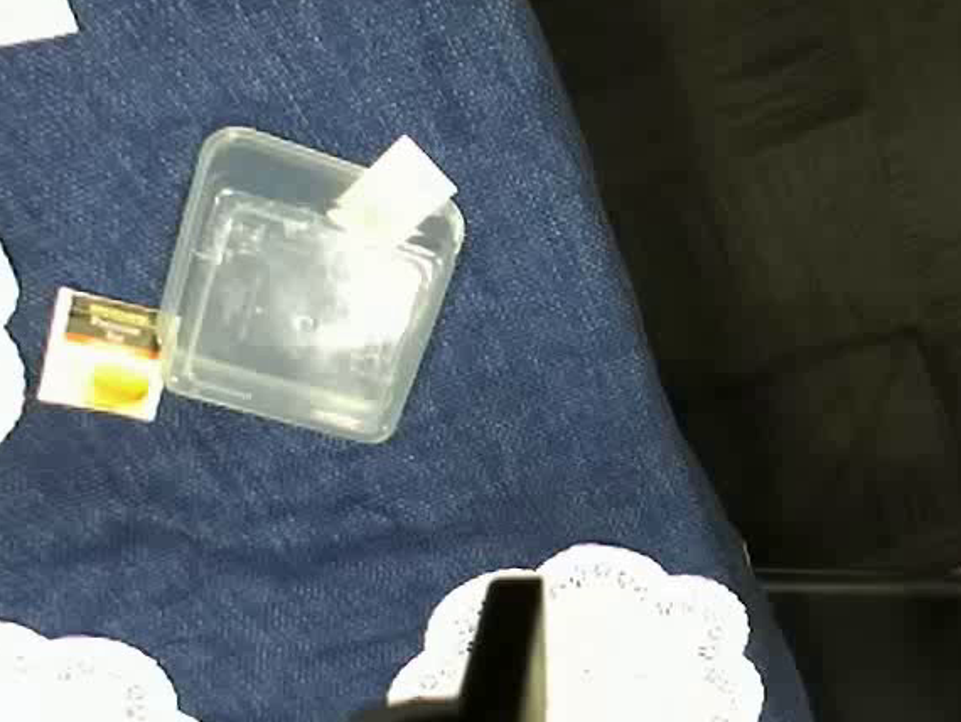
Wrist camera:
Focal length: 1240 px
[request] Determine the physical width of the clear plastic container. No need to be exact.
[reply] The clear plastic container has a width of 5 in.
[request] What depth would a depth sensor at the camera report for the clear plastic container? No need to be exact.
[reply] From the viewpoint of this photo, the clear plastic container is 26 in away.
